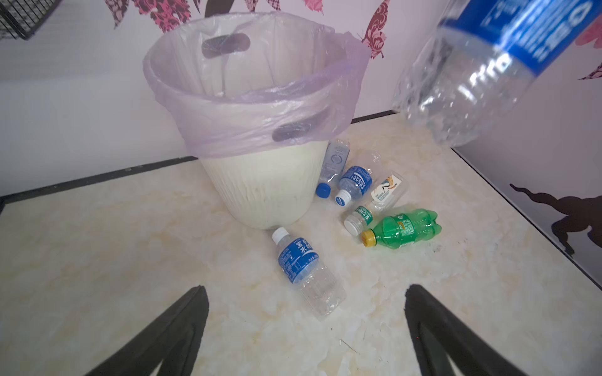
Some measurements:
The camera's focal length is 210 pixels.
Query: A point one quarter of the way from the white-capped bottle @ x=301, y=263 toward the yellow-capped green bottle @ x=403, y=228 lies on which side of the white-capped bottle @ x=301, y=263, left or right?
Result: right
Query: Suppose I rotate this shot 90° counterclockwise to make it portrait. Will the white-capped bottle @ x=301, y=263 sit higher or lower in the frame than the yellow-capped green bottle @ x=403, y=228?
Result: lower
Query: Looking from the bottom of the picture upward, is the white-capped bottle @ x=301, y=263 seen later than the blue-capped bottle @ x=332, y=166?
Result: no
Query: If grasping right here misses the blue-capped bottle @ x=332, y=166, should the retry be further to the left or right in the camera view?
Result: right
